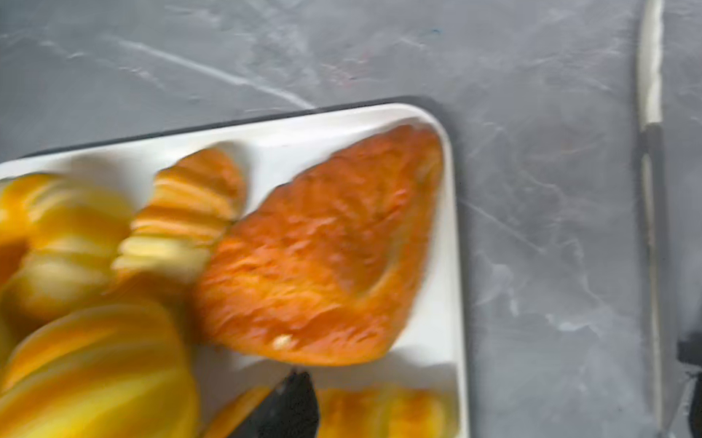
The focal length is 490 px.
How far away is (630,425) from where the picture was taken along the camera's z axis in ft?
0.72

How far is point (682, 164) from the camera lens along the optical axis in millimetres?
232

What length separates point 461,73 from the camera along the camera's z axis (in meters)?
0.29

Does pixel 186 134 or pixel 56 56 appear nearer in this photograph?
pixel 186 134

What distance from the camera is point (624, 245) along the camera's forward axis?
23.6 centimetres

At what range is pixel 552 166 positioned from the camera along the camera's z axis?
0.26 m

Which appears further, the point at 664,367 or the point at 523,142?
the point at 523,142

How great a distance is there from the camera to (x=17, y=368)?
0.818 ft

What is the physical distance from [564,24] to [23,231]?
31.5 centimetres

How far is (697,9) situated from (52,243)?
375 millimetres

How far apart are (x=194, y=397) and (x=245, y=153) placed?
0.428 ft

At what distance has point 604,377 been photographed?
228 mm

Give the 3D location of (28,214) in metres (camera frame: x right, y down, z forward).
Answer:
(-0.154, -0.008, 0.312)

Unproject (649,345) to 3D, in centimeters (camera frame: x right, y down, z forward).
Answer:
(14.4, 6.0, 22.3)

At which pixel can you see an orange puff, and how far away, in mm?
(328, 248), 244 mm

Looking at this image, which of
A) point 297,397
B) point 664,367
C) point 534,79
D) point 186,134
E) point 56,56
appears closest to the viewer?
point 297,397

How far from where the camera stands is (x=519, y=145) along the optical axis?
270 mm

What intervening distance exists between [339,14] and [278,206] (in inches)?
5.91
